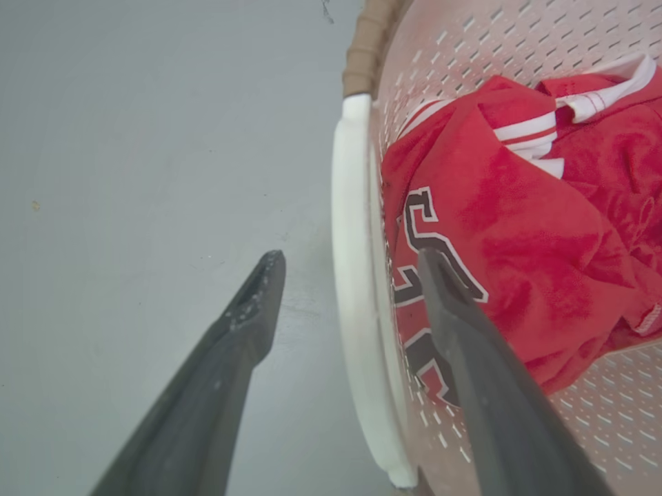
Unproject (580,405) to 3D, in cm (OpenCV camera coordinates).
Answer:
(15.7, 10.0, 19.9)

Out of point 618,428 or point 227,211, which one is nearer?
point 618,428

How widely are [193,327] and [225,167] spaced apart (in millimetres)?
123

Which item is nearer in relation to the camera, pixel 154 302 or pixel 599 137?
pixel 599 137

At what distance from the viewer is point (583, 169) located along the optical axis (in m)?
0.200

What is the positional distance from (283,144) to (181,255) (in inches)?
4.47

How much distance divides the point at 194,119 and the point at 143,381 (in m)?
0.205

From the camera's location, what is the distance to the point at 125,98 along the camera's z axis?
0.915 feet

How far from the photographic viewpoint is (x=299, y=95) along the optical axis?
0.865ft

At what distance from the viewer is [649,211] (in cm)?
18.4

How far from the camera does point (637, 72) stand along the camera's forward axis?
0.180m

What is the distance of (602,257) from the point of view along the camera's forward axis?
170 millimetres

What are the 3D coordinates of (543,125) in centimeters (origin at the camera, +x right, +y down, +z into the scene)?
(12.7, -7.4, 18.9)

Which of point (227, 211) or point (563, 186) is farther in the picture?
point (227, 211)

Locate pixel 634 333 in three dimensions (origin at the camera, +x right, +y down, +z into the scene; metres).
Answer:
(0.204, 0.058, 0.206)

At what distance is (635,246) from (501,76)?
134 millimetres

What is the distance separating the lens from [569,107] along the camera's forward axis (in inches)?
7.67

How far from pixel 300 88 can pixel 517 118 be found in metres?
0.161

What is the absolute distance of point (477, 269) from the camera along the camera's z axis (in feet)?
0.568

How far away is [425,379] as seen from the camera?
181mm

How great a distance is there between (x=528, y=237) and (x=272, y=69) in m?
0.226
